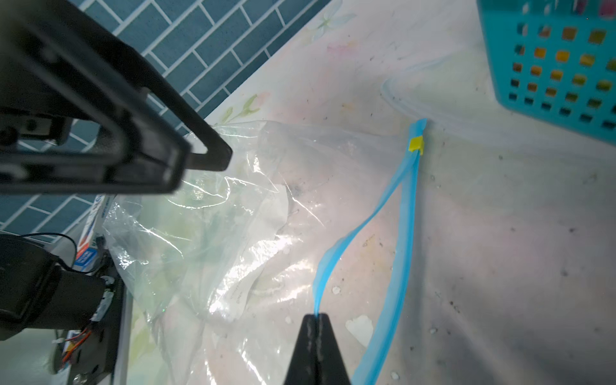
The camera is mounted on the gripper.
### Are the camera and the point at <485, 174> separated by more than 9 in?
nope

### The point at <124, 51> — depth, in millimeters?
approx. 106 mm

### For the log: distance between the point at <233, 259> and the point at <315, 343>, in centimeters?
approx. 18.6 cm

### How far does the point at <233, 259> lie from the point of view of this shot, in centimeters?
approx. 23.8 cm

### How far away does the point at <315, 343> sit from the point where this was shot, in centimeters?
approx. 7.6 cm

